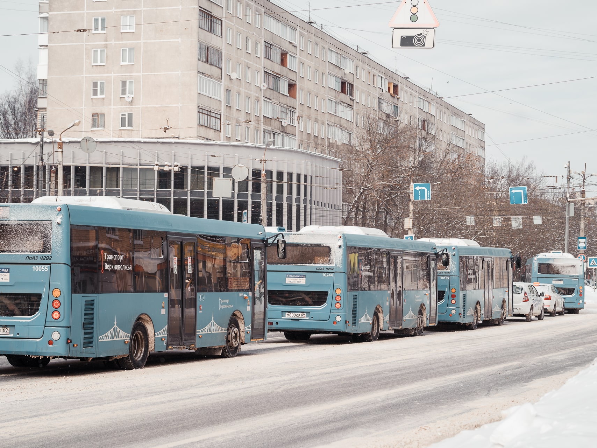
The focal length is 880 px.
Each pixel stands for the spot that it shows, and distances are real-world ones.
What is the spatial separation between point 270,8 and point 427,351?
56.7 m

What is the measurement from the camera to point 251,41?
6960 centimetres

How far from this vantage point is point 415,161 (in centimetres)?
6523

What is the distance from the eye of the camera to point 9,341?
13334mm

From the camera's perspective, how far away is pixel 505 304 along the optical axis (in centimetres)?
3726

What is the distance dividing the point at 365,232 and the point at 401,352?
541 cm

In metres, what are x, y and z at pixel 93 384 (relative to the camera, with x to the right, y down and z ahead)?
(-2.86, 2.25, 12.40)

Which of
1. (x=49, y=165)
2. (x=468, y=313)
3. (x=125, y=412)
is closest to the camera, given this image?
(x=125, y=412)

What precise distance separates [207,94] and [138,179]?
8.78 m

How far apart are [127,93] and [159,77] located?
2.72 metres

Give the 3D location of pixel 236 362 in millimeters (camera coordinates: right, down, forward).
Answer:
(-1195, 2650, 16997)

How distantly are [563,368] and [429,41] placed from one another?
6.56 metres

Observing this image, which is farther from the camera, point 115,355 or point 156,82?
point 156,82

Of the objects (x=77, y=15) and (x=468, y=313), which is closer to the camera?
(x=468, y=313)

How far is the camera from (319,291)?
22574 mm

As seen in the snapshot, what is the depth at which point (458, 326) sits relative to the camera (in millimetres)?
34782

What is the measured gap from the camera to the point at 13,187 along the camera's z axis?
5941 cm

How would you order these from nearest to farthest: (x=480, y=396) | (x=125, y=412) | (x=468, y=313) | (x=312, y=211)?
1. (x=125, y=412)
2. (x=480, y=396)
3. (x=468, y=313)
4. (x=312, y=211)

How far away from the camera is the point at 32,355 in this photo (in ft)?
46.3

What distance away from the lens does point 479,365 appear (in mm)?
16825

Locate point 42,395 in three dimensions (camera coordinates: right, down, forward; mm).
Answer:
(-3202, 2143, 11080)

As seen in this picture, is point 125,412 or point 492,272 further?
point 492,272

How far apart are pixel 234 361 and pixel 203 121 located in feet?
154
